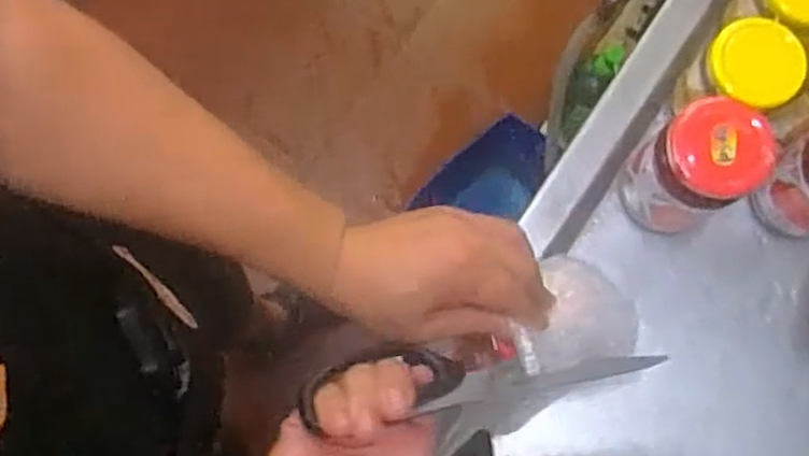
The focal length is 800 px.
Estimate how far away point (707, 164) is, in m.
0.517
